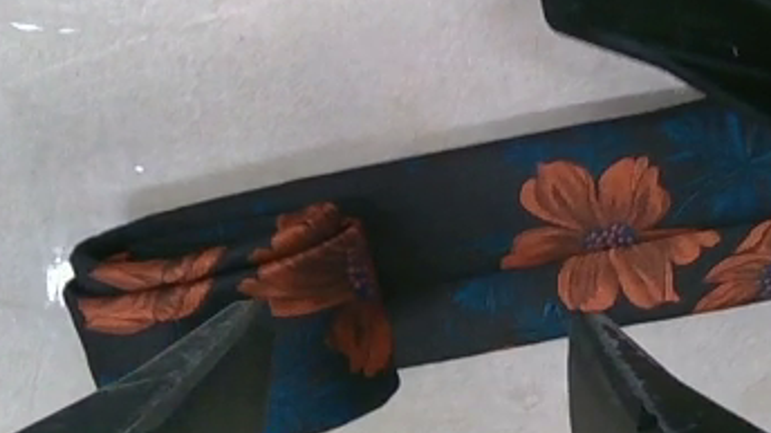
The fabric located at <677, 209> is at a depth of 21 centimeters.
Measured sideways from the fingers, the position of the fabric located at <677, 209> is 6 centimeters right.
